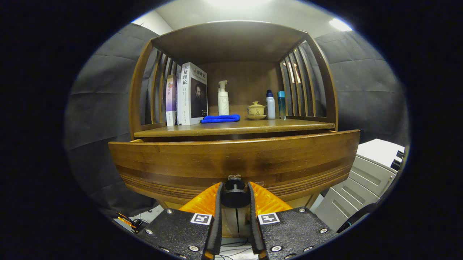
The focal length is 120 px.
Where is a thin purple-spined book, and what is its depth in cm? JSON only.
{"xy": [170, 101], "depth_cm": 38.7}
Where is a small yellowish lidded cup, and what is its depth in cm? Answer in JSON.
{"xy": [255, 110], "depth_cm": 44.5}
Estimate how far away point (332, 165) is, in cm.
15.9
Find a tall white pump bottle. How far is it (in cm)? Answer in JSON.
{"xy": [223, 99], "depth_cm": 45.5}
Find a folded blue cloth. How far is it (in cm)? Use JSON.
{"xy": [220, 118], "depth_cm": 43.3}
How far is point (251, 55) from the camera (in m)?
0.443
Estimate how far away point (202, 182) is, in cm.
15.8
